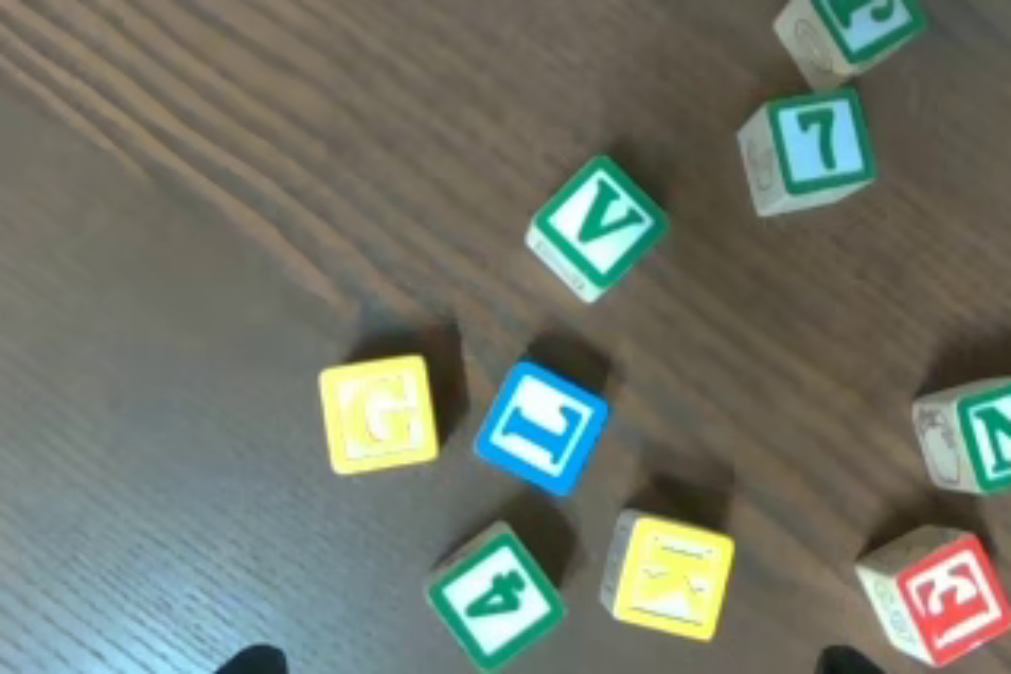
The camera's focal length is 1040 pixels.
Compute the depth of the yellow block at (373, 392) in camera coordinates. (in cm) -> Estimated at 29.3 centimetres.
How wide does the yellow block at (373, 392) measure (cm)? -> Approximately 3.0 centimetres.
